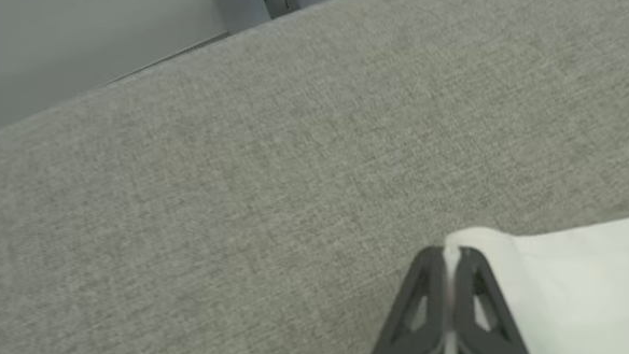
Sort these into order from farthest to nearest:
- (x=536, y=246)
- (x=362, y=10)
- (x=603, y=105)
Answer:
1. (x=362, y=10)
2. (x=603, y=105)
3. (x=536, y=246)

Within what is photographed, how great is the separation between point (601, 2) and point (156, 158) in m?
0.15

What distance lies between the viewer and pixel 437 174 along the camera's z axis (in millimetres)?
142

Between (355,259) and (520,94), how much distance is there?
0.240 ft

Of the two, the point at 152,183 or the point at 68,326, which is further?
the point at 152,183

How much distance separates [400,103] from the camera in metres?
0.16

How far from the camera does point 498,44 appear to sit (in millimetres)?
168

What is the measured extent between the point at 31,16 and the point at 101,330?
387mm

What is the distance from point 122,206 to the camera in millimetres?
155

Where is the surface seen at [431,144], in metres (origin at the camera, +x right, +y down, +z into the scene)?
(0.033, -0.010, 0.149)

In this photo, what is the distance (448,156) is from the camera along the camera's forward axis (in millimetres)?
145

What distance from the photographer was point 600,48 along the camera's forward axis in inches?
6.27

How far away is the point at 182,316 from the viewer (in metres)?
0.13

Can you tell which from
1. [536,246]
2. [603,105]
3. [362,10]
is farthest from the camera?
[362,10]

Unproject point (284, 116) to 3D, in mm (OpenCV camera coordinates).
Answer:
(-8, -18, 165)

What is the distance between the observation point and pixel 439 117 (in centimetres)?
15.4

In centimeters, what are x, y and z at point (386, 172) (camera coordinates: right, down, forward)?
(2.0, -0.1, 14.6)

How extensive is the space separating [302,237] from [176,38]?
1.367 feet

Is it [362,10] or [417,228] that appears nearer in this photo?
[417,228]

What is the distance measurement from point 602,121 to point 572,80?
0.70 inches

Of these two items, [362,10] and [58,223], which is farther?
[362,10]

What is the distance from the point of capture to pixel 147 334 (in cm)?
13.2

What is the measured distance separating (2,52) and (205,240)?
1.315 ft
